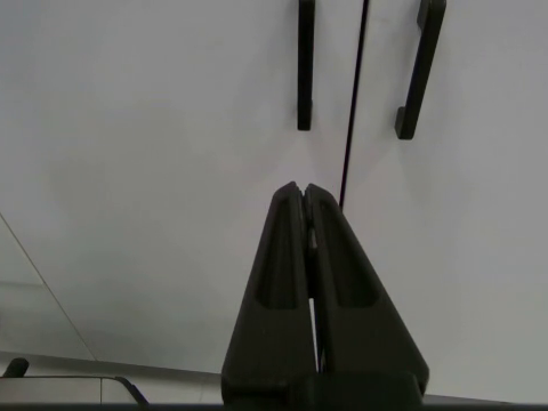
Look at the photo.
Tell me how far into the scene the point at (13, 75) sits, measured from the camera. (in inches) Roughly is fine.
around 12 in
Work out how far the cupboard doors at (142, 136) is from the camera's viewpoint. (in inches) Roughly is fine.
around 13 in
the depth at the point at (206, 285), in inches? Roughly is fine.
around 19 in
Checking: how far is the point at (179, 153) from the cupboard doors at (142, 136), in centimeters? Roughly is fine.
around 4 cm
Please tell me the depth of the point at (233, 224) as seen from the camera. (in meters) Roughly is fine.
around 0.40 m
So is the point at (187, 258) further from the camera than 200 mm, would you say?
yes
